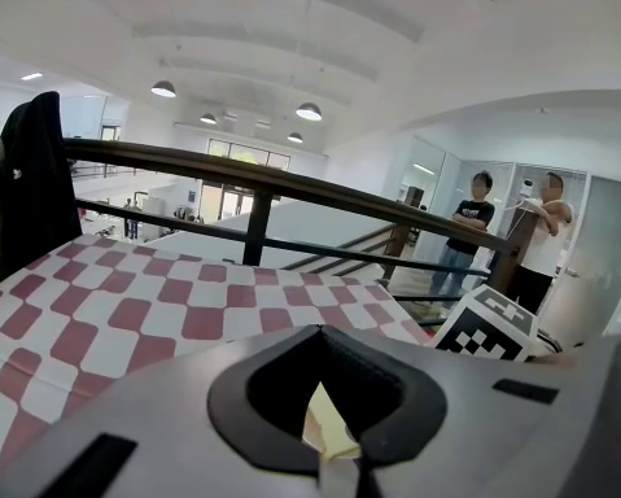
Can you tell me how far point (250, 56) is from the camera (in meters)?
2.842

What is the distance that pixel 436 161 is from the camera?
10.423ft

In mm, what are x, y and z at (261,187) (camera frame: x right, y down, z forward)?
(-147, -181, 552)

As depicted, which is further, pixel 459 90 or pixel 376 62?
pixel 376 62

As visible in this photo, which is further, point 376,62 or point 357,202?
point 376,62

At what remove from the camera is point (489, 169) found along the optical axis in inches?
102.56

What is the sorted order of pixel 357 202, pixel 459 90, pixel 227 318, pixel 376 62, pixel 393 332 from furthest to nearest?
pixel 376 62 > pixel 459 90 > pixel 357 202 > pixel 393 332 > pixel 227 318

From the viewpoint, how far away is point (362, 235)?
212.6 cm

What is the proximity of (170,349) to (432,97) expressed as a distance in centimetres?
300.3

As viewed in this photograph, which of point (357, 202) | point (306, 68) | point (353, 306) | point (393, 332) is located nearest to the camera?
point (393, 332)

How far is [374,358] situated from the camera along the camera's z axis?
0.231 ft

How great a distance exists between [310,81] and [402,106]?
2411 mm

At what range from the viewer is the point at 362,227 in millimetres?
2104

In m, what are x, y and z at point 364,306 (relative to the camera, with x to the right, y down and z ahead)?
(0.143, 0.155, 0.502)

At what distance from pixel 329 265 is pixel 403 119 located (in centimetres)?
234.3

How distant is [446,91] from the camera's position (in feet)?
4.931

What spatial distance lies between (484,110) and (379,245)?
6.054 ft

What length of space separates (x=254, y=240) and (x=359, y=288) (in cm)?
36.5

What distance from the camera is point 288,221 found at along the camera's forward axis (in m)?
1.827

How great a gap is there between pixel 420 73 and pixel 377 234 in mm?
2376

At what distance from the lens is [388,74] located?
2607 millimetres

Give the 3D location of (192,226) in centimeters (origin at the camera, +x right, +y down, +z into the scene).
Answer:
(-39.2, -7.0, 59.6)
